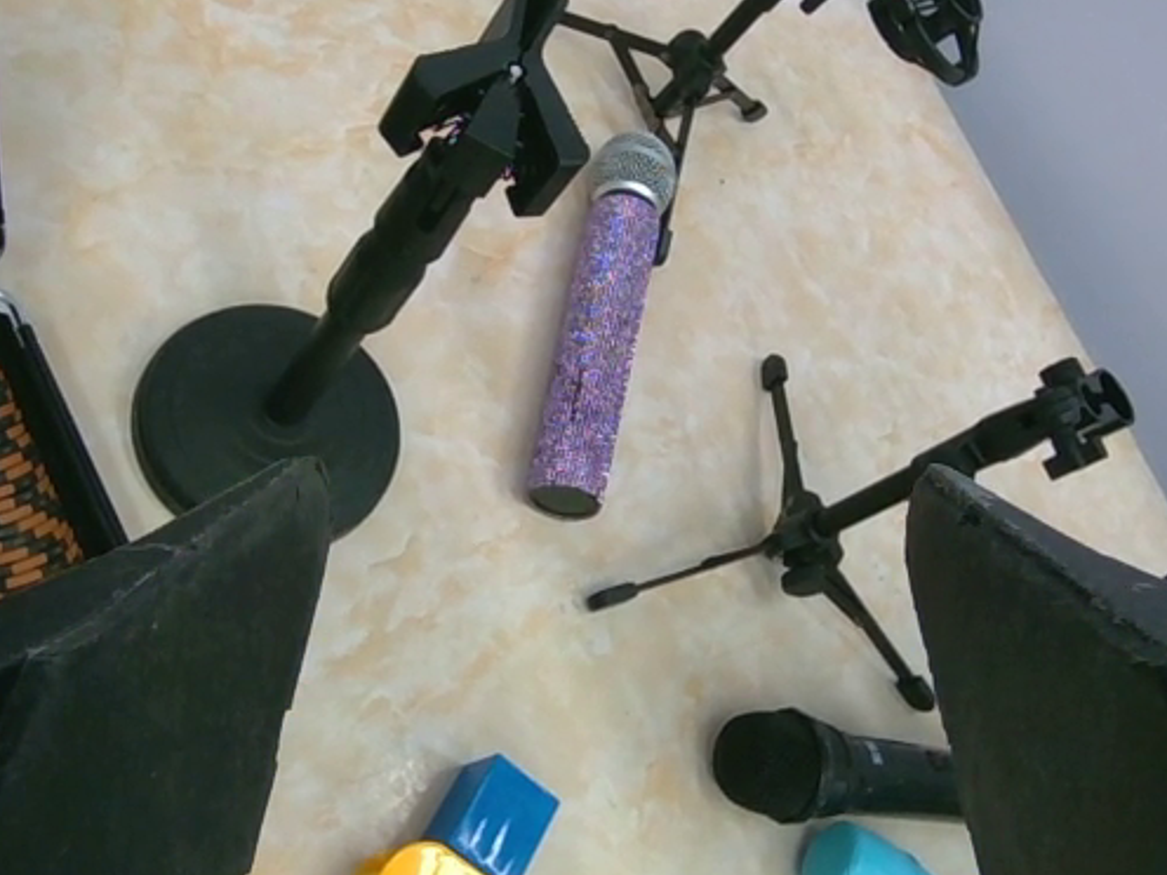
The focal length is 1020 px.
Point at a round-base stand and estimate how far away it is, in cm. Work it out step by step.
Position in the image: (205, 436)
Edges: (135, 394), (397, 436)
Span in pixels = √((397 - 135)² + (436 - 394)²) = 265 px
Real span ≈ 10.7 cm
Depth = focal length · real span / span in pixels = 1020 · 10.7 / 265 = 41.2 cm
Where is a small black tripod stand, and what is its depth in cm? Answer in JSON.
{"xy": [1071, 417], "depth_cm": 40.9}
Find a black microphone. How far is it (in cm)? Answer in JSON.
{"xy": [801, 772], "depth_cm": 44.2}
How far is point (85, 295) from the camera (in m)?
0.42
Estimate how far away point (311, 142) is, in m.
0.52
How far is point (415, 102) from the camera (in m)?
0.26
